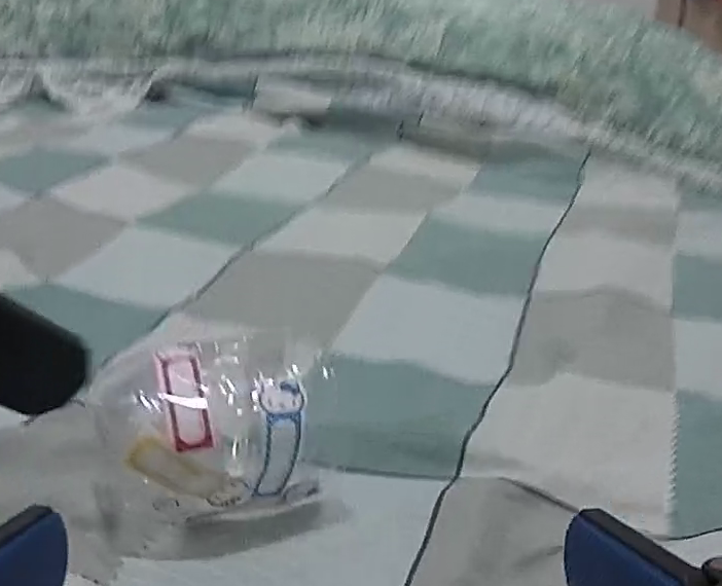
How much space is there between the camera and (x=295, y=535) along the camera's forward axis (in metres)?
0.276

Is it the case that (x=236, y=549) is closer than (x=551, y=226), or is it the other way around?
(x=236, y=549)

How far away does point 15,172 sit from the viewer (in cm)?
61.8

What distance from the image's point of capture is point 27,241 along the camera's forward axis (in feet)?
1.658

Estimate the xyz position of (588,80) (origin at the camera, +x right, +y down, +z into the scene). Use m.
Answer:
(0.248, -0.231, 0.783)

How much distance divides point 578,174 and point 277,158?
28.3 centimetres

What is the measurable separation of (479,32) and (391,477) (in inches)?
25.37

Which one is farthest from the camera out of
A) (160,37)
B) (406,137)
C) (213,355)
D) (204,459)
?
(160,37)

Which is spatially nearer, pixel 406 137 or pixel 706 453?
pixel 706 453

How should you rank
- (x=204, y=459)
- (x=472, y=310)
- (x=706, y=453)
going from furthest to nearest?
(x=472, y=310) > (x=706, y=453) > (x=204, y=459)

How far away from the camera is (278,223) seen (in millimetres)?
569

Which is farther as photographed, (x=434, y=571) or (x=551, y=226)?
(x=551, y=226)

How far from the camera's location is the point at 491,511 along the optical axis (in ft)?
0.939

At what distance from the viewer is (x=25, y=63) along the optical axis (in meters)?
0.947

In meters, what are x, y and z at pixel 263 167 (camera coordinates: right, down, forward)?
(-0.087, -0.114, 0.682)

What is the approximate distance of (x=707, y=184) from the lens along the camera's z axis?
69.6 centimetres

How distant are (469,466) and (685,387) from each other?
14.1 centimetres

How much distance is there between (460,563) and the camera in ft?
0.862

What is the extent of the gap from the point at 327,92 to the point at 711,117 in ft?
1.398

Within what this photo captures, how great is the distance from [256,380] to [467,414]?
118mm

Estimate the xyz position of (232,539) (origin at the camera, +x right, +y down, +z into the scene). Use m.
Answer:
(-0.048, 0.092, 0.273)

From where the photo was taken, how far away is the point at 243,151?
714mm

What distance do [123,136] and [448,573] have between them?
1.962ft
